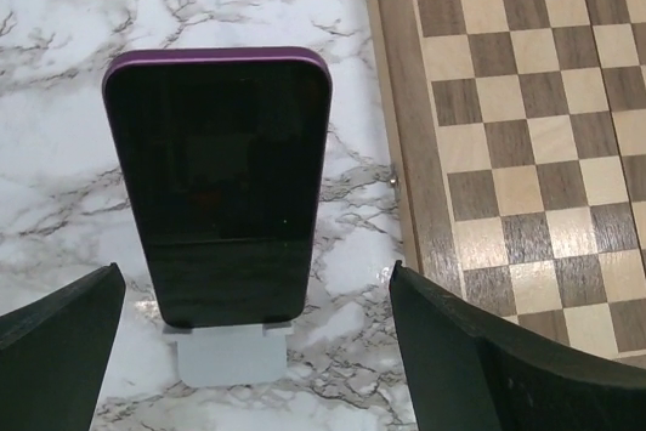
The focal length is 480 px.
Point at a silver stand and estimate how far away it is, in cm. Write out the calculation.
Location: (219, 355)
Endpoints: (177, 357), (285, 353)
Apparent size = √((285 - 177)² + (357 - 353)²) = 108 px
True size ≈ 6.6 cm
Depth = focal length × true size / apparent size = 480 × 6.6 / 108 = 29.3 cm
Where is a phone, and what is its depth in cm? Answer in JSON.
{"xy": [219, 129], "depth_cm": 15.7}
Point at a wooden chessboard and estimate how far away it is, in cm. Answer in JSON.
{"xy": [519, 66], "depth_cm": 31.3}
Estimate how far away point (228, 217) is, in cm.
18.8
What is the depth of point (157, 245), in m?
0.195
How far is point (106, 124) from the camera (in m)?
0.313
